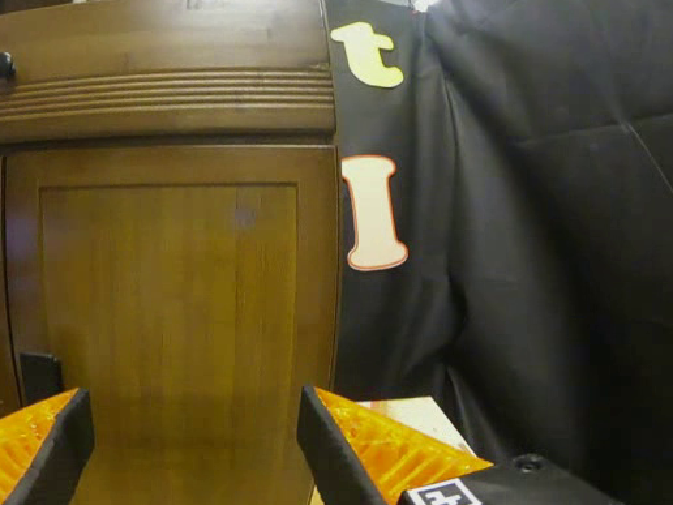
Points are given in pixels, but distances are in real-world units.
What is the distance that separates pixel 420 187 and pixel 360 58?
465 millimetres

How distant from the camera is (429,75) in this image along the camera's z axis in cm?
114.2

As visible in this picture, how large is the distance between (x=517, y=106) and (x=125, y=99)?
0.899 meters

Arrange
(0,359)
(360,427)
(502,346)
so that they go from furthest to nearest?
(502,346) → (0,359) → (360,427)

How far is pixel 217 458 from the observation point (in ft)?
1.078

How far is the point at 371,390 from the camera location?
116.1 cm

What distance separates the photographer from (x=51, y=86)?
0.249 meters

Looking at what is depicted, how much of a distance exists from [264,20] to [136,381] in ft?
1.172

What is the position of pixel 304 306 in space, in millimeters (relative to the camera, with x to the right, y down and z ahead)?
(-24, 47, 323)

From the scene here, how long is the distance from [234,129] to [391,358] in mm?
1017

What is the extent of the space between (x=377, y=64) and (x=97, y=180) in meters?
1.094

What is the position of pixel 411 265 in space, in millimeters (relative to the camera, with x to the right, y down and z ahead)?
(214, 43, 1163)

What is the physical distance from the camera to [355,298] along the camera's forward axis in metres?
1.146

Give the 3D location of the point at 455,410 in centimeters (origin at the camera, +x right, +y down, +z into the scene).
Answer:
(35.9, 48.0, 104.7)

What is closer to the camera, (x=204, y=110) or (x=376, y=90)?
(x=204, y=110)

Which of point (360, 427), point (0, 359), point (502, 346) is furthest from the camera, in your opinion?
point (502, 346)

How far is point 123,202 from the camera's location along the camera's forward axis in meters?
0.276

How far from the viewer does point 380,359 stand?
1.163m

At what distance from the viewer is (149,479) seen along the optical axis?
1.039ft

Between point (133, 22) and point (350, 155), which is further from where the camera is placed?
point (350, 155)

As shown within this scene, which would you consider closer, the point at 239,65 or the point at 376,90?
the point at 239,65

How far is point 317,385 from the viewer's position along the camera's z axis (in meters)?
0.337

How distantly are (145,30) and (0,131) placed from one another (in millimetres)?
156
